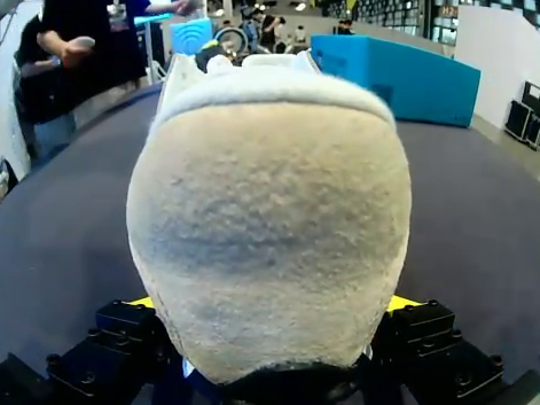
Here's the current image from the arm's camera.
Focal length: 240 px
Q: From the camera, how far is the surface at (365,135)? Use a full sentence.
A: The distance between the lens and the surface at (365,135) is 4.6 cm.
Q: Find the distance between the surface at (317,111) and the camera. Use a full sentence.
A: The distance between the camera and the surface at (317,111) comes out to 4.5 cm.
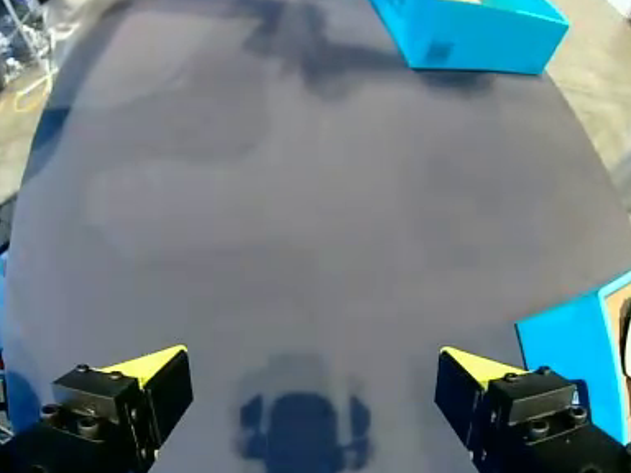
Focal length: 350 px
Q: From the camera, how far is the surface at (317,436)? Use a full sentence.
A: The distance between the lens and the surface at (317,436) is 30.2 cm.
Q: Find the distance between the surface at (194,449) and the camera. Use a full sentence.
A: The distance between the camera and the surface at (194,449) comes out to 28.8 cm.
